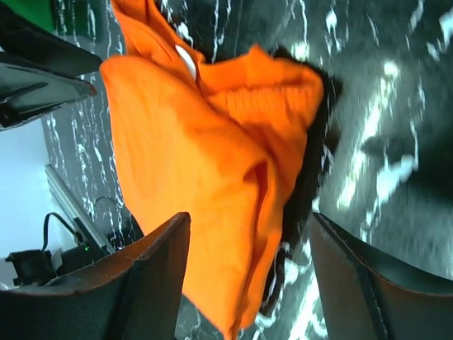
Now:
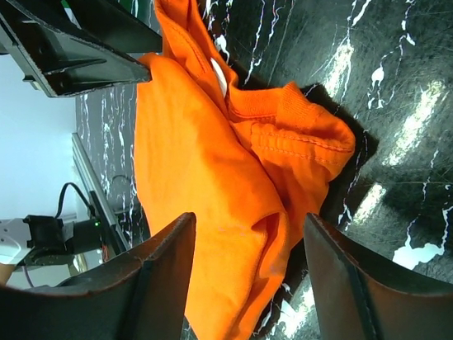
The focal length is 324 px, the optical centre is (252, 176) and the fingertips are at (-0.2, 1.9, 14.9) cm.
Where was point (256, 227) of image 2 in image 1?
[247, 178]
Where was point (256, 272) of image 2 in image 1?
[255, 231]
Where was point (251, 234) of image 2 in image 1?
[243, 189]
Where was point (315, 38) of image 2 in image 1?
[270, 2]
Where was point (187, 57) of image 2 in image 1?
[152, 50]
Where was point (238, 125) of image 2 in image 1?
[213, 96]
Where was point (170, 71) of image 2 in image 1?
[137, 67]
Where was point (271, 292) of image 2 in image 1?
[272, 252]
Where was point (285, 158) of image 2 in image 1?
[262, 114]
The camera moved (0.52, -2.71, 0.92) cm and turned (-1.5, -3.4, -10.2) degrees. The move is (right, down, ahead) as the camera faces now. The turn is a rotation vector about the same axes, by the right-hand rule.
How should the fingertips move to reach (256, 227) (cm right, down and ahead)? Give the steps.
Match in image 1: (247, 178)
Lens distortion: small
Corrected for the turn = (247, 178) rotated by (1.5, 3.4, 10.2) degrees = (267, 170)
Shift in y = 170 − 227 = -57 px
Pixels from centre = 170 − 176 = -6 px
Depth = (focal length × move down − pixels from centre × move ahead) ÷ shift = (324 × (-2.71) − (-6) × 0.92) ÷ (-57) = (-878.04 − (-5.52)) ÷ (-57) = -872.52 ÷ (-57) = 15.3 cm
Right of the camera = (x − centre x) × depth ÷ focal length = (256 − 252) × 15.3 ÷ 324 = 0.2 cm
Down from the camera = (y − centre y) × depth ÷ focal length = (227 − 176) × 15.3 ÷ 324 = 2.4 cm
From the fingertips = (right, down, depth) − fingertips = (0.2, 2.4, 15.3) − (-0.2, 1.9, 14.9) = (0.4, 0.5, 0.4) cm
Would closing now pinch that exact spot? yes
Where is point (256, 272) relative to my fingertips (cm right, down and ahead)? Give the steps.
Match in image 1: (255, 231)
Lens distortion: small
Corrected for the turn = (255, 231) rotated by (1.5, 3.4, 10.2) degrees = (265, 224)
Shift in y = 224 − 272 = -48 px
Pixels from centre = 224 − 176 = 48 px
Depth = (focal length × move down − pixels from centre × move ahead) ÷ shift = (324 × (-2.71) − 48 × 0.92) ÷ (-48) = (-878.04 − 44.16) ÷ (-48) = -922.2 ÷ (-48) = 19.2 cm
Right of the camera = (x − centre x) × depth ÷ focal length = (256 − 252) × 19.2 ÷ 324 = 0.2 cm
Down from the camera = (y − centre y) × depth ÷ focal length = (272 − 176) × 19.2 ÷ 324 = 5.7 cm
From the fingertips = (right, down, depth) − fingertips = (0.2, 5.7, 19.2) − (-0.2, 1.9, 14.9) = (0.4, 3.8, 4.3) cm
Would closing now pinch that exact spot? no
